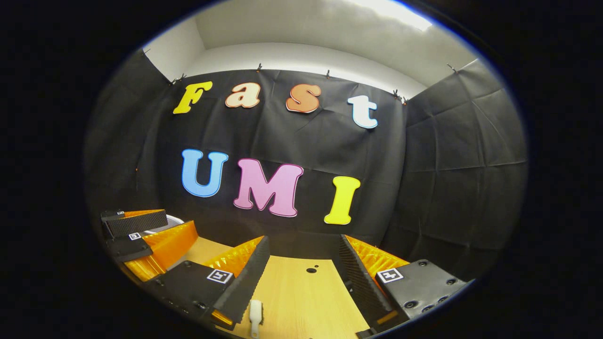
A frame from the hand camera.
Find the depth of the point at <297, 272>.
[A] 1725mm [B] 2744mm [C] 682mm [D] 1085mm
C
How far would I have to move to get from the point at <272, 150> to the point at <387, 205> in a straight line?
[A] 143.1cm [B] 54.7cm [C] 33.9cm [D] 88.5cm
D
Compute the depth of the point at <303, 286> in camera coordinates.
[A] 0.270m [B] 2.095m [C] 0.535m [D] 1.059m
C
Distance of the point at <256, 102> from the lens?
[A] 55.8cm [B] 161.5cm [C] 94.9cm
C
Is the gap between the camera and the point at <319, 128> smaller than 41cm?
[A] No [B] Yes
A
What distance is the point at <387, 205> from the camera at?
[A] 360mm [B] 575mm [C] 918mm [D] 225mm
C
